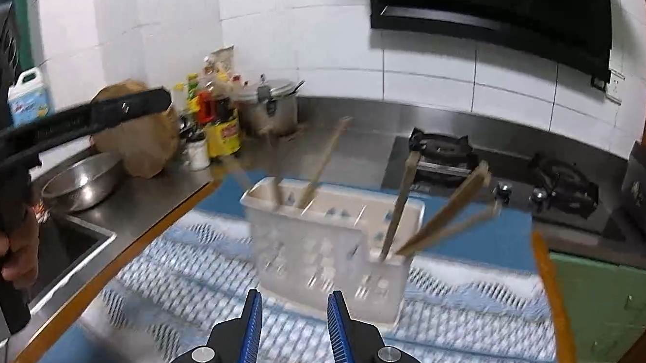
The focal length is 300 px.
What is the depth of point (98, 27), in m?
0.74
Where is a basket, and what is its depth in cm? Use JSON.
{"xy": [323, 247], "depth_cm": 30.5}
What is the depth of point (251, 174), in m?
0.70
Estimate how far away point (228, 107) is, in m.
0.83
